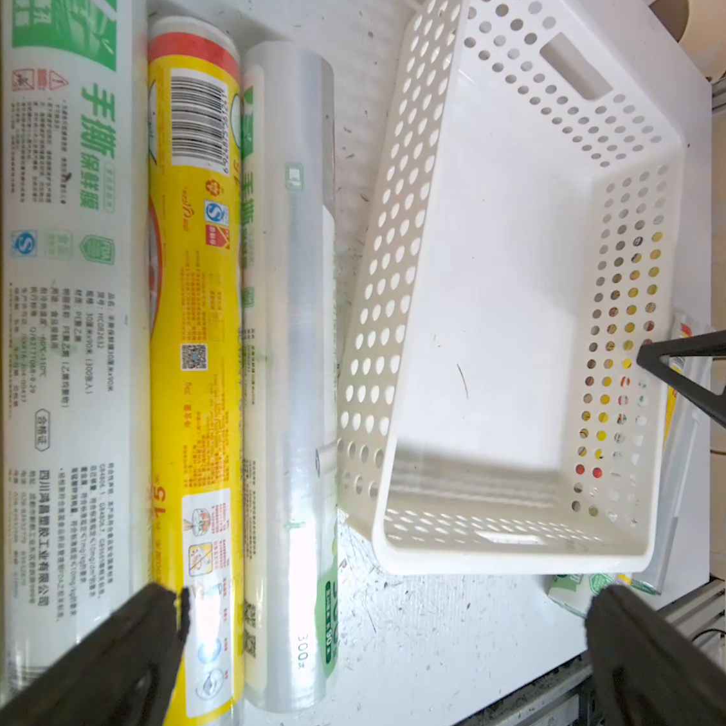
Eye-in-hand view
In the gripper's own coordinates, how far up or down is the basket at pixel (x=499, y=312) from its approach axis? Shift 4.0 centimeters down.
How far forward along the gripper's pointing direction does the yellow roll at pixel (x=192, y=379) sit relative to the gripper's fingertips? Roughly 10.1 centimeters ahead of the tips.
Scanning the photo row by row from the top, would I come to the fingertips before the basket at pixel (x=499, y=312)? Nope.
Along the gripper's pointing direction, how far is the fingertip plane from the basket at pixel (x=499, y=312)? 27.7 centimeters or so.
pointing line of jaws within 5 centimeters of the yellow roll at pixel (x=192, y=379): Nope
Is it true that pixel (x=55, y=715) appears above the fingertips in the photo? Nope.
